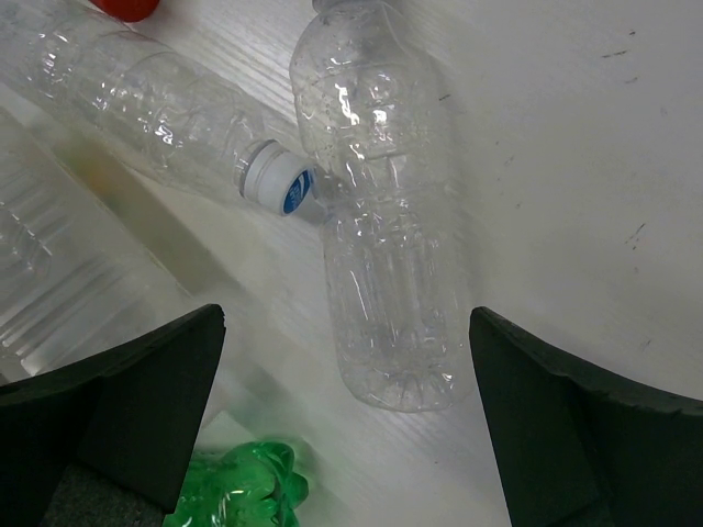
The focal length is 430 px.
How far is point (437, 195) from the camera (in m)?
0.226
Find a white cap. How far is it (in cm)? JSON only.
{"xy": [279, 176], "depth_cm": 19.9}
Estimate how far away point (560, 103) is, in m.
0.209
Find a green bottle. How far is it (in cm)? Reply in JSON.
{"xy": [247, 488], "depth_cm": 22.7}
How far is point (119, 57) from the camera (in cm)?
20.4
